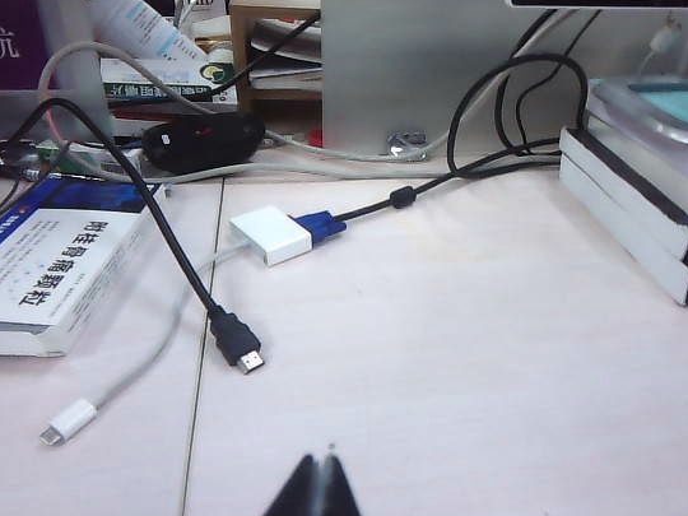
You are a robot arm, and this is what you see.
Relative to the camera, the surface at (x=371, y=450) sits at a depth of 11.6 inches.
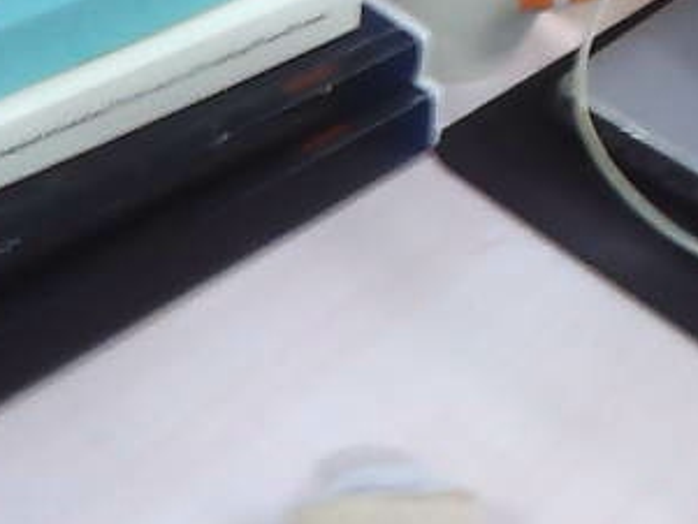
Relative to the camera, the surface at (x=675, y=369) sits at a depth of 14.4 inches.
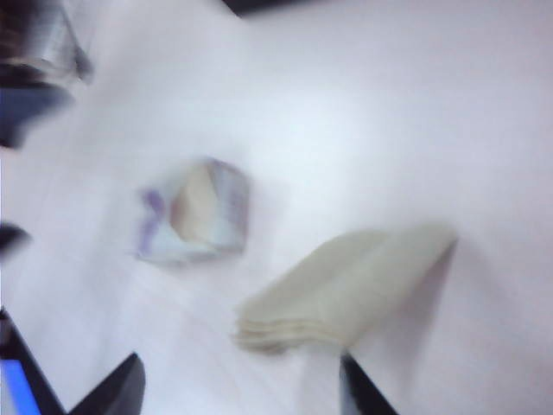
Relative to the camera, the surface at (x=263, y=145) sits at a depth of 9.3 inches.
